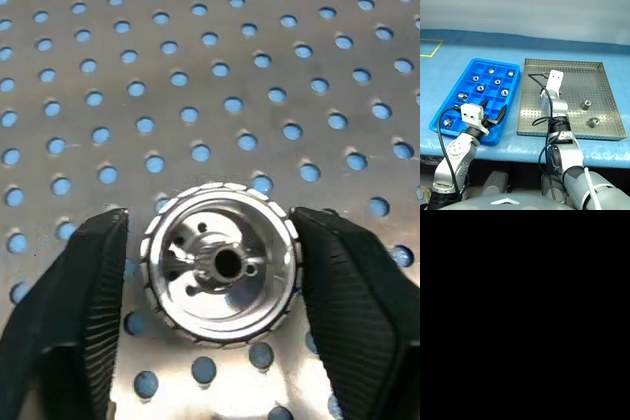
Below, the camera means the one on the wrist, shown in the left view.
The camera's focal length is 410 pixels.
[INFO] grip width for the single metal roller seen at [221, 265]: 3.6 cm
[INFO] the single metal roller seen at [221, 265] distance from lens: 9.3 cm
